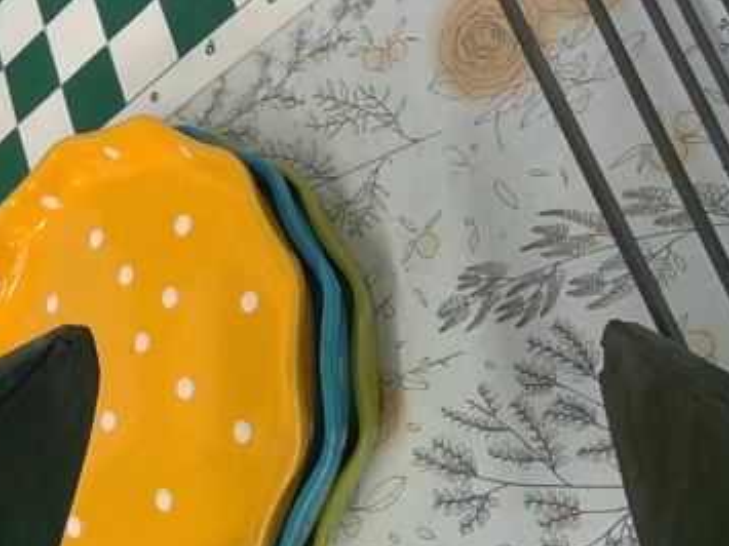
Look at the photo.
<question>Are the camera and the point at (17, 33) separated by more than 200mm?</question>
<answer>yes</answer>
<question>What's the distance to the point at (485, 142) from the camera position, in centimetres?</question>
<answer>Close to 31.2cm.</answer>
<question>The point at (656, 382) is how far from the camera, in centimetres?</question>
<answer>Close to 12.3cm.</answer>
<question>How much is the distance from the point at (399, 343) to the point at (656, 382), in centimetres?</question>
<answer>Somewhere around 20.5cm.</answer>
